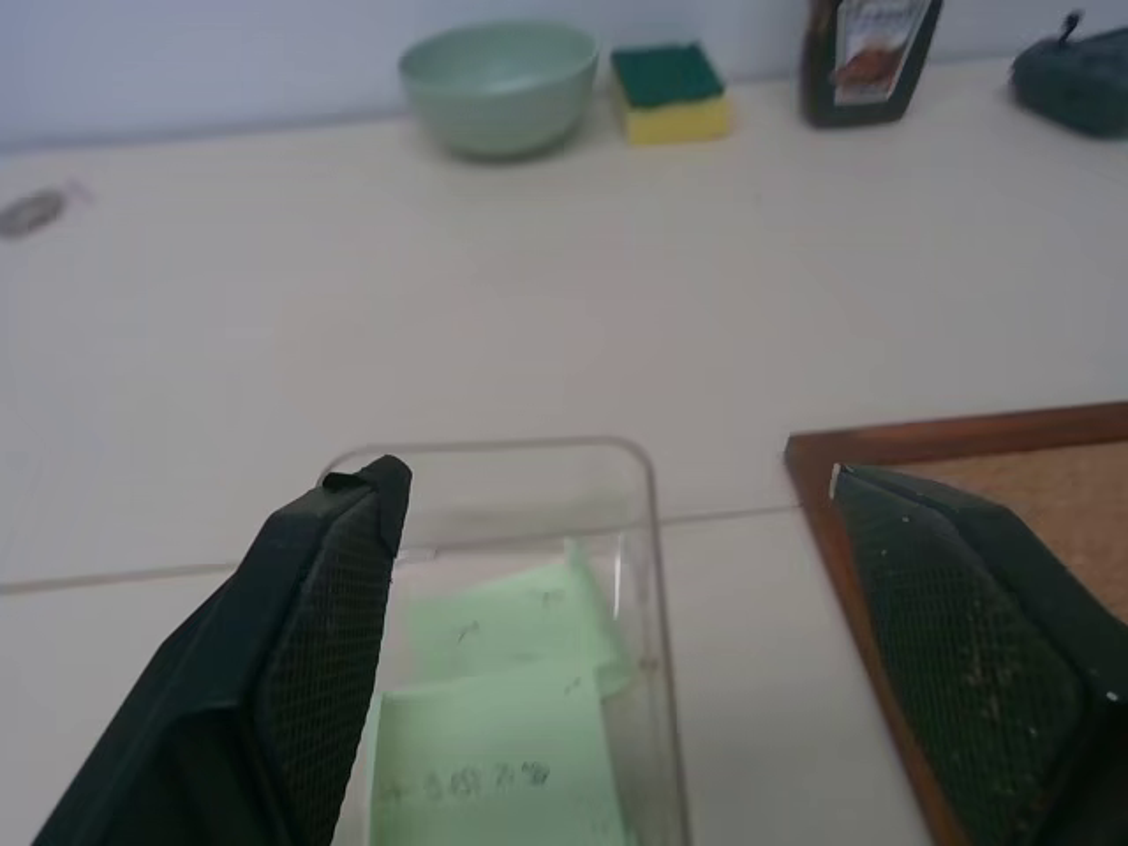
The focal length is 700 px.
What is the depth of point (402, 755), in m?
0.189
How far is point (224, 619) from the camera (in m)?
0.064
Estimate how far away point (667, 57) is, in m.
0.528
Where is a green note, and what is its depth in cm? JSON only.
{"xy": [487, 758], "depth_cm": 18.7}
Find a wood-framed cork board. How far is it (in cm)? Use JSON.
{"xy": [1054, 462], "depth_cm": 25.2}
